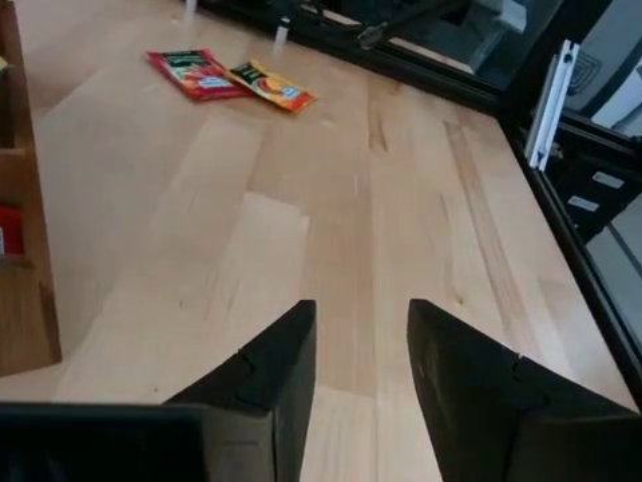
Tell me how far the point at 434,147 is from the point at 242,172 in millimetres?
225

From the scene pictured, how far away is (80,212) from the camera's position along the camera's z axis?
0.236 m

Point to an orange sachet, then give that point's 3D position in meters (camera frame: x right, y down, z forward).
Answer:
(270,86), at (-0.047, -0.144, 0.404)

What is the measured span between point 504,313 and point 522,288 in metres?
0.039

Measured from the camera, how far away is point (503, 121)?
56.8cm

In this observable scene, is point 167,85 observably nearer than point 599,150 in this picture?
Yes

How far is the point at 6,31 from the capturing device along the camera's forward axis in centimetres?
25.5

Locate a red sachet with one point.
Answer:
(189, 72)

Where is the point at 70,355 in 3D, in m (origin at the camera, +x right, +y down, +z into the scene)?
(-0.107, 0.049, 0.181)

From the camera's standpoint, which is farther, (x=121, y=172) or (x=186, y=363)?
(x=121, y=172)

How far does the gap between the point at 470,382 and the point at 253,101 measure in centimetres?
36.3

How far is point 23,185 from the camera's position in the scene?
186 millimetres

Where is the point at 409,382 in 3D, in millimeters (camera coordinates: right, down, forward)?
(48, 76, 232)

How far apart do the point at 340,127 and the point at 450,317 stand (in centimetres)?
34.1

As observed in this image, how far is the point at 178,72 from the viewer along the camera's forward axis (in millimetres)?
374

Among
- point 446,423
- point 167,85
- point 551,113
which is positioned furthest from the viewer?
point 551,113

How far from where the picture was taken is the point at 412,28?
1.686ft

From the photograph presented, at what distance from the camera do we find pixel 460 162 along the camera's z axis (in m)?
0.444

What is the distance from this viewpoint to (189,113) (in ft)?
1.122
